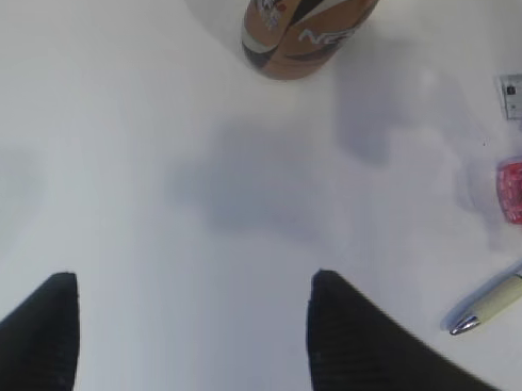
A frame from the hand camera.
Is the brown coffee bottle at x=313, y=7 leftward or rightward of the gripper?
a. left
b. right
b
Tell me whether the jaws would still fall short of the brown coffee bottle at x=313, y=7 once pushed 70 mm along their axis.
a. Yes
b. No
a
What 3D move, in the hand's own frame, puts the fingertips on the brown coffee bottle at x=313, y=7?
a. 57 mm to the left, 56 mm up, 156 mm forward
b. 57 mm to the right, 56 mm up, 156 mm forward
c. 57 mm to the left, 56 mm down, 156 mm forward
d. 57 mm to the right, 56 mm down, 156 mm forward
b
